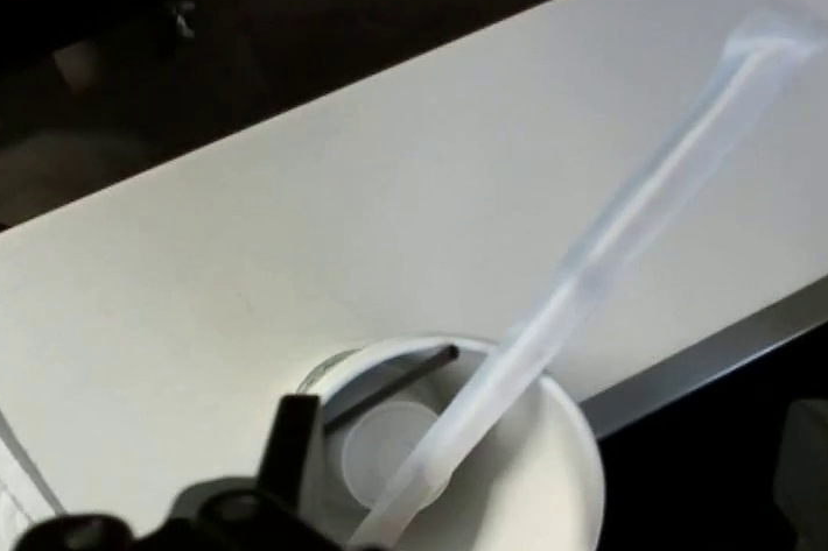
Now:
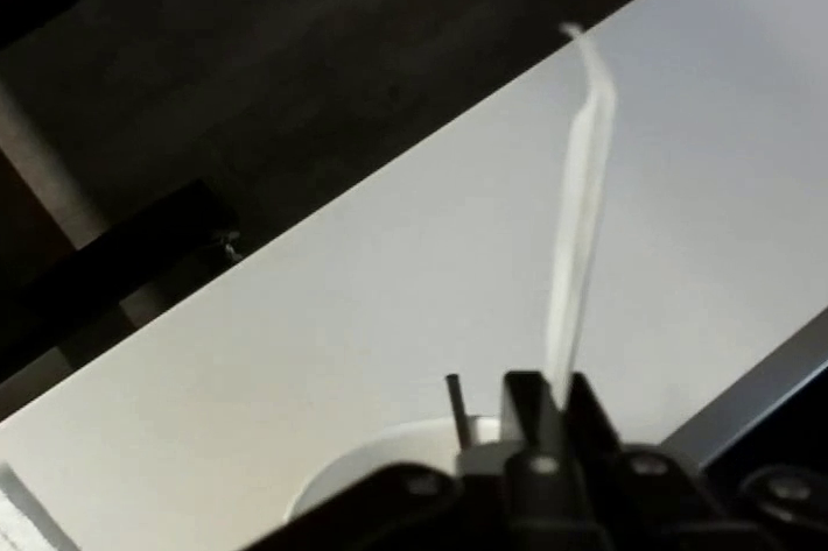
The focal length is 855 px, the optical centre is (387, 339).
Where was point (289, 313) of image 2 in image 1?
[248, 212]
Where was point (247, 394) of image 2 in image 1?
[190, 285]
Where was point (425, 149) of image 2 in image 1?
[421, 66]
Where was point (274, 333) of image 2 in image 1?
[228, 229]
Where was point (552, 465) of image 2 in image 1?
on the gripper
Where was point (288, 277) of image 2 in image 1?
[253, 173]
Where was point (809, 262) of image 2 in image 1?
[753, 266]
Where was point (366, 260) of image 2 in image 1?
[336, 172]
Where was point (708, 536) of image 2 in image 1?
on the gripper
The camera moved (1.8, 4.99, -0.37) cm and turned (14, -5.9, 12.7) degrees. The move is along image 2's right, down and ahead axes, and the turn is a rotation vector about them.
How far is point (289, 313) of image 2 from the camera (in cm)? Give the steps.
In image 1: (248, 212)
Lens distortion: small
Without the rotation = (248, 212) rotated by (-14, 5.9, -12.7) degrees = (336, 444)
Disparity in y = 444 - 313 = 131 px
Pixels from centre = 444 - 339 = 105 px
Depth = (focal length · move down - pixels from centre · move ahead) / disparity = (855 · 4.99 - 105 · (-0.37)) / 131 = (4266.45 - (-38.85)) / 131 = 4305.3 / 131 = 32.9 cm
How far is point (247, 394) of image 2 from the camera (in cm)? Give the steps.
In image 1: (190, 285)
Lens distortion: small
Without the rotation = (190, 285) rotated by (-14, 5.9, -12.7) degrees = (294, 529)
Disparity in y = 529 - 394 = 135 px
Pixels from centre = 529 - 339 = 190 px
Depth = (focal length · move down - pixels from centre · move ahead) / disparity = (855 · 4.99 - 190 · (-0.37)) / 135 = (4266.45 - (-70.3)) / 135 = 4336.75 / 135 = 32.1 cm
